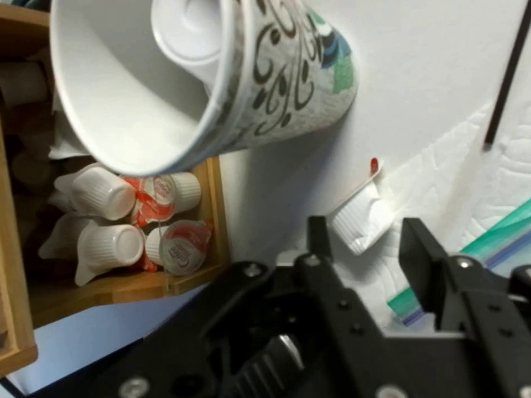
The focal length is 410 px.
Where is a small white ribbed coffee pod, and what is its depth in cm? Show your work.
Pixel: (109, 249)
Endpoints: (78, 252), (139, 257)
Size in the image = sqrt((139 - 78)^2 + (257 - 252)^2) = 61 px
Physical size: about 3.8 cm
Distance = focal length * physical size / size in the image = 410 * 3.8 / 61 = 25.5 cm
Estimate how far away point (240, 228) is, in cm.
27.6
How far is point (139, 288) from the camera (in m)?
0.244
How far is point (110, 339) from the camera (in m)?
0.384
